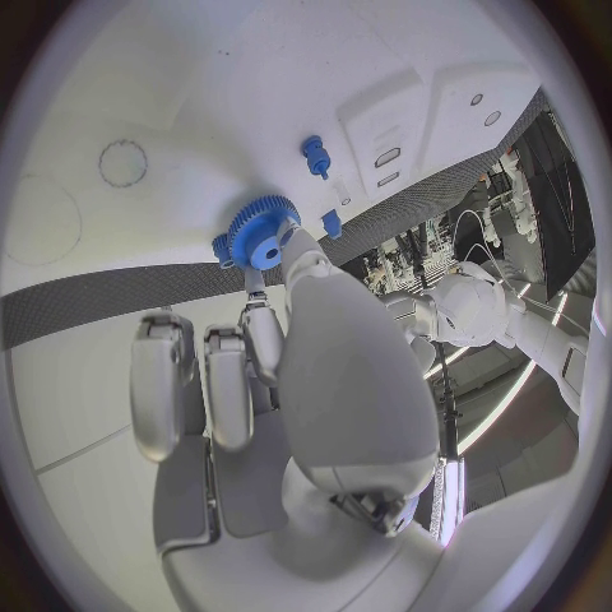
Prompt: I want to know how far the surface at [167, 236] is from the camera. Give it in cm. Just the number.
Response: 10.5

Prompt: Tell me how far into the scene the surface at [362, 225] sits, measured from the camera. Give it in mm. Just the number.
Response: 297

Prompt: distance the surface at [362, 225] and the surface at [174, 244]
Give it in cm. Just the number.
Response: 29.6

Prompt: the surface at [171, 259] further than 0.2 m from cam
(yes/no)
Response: no

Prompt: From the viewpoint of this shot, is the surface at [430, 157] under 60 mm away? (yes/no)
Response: no

